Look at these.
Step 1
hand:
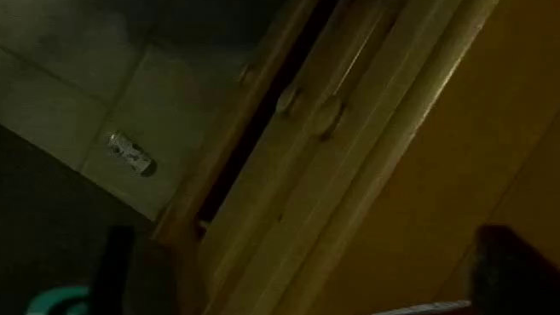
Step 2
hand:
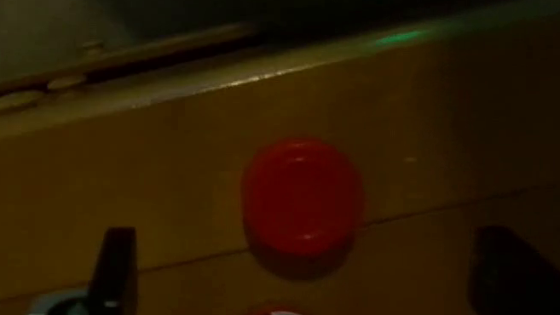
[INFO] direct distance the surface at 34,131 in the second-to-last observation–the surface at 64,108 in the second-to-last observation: 0.3 feet
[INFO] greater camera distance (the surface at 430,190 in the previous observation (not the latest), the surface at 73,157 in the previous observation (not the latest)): the surface at 73,157 in the previous observation (not the latest)
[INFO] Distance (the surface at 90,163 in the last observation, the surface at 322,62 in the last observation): 0.4 feet
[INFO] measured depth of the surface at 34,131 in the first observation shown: 4.2 feet
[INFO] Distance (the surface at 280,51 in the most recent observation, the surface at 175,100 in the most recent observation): 0.2 feet
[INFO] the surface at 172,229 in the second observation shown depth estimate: 1.0 feet
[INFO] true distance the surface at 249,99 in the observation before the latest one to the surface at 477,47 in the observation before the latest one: 2.0 feet
